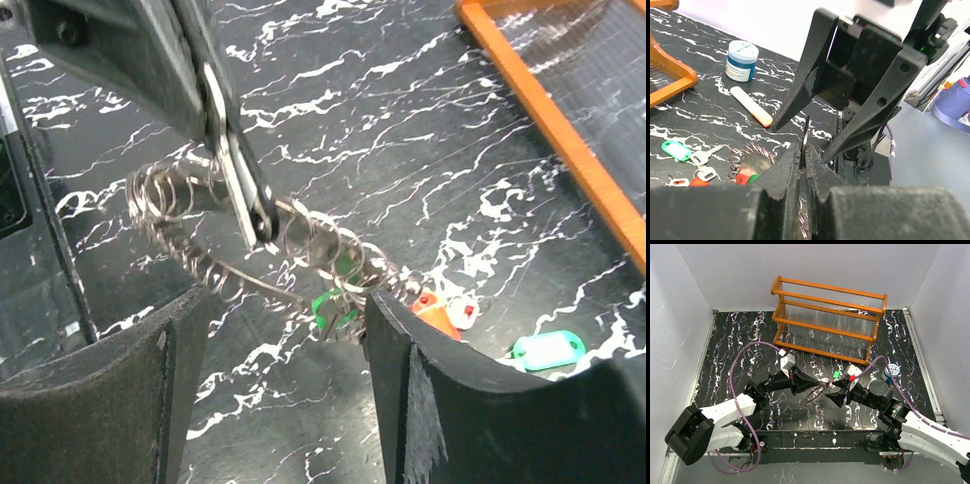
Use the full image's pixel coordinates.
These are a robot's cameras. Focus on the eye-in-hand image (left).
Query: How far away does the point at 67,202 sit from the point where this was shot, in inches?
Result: About 15.0 inches.
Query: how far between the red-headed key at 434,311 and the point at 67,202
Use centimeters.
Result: Close to 32.5 centimeters.
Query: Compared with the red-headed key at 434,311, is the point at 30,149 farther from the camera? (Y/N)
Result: Y.
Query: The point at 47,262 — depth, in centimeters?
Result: 35.3 centimeters or so.
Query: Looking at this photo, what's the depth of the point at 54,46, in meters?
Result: 0.149 meters, roughly.
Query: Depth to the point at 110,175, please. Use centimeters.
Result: 39.3 centimeters from the camera.
